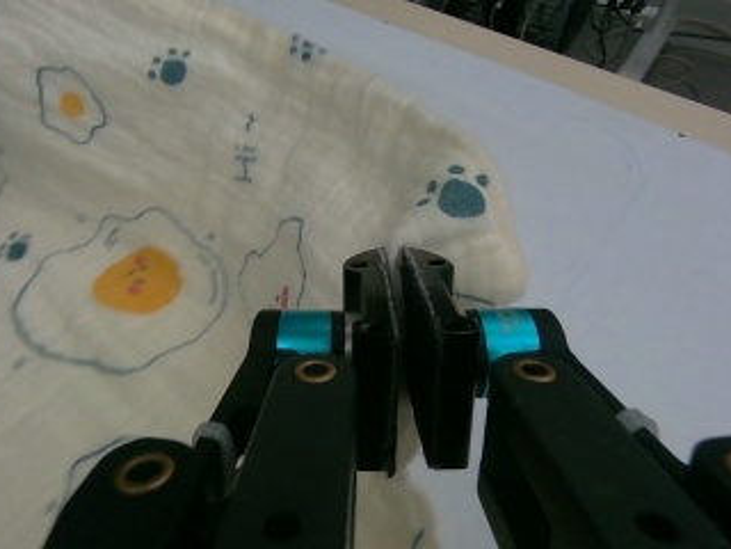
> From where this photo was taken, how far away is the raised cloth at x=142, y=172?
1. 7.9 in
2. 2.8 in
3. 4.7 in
1.
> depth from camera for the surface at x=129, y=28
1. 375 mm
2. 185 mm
2.
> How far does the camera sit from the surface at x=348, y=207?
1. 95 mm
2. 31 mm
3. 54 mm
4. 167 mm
4.
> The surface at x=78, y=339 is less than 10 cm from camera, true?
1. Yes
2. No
2.
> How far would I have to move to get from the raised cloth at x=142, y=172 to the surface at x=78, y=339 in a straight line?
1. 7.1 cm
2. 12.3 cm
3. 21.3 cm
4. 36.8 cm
1.
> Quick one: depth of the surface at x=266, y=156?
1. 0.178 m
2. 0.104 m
1.
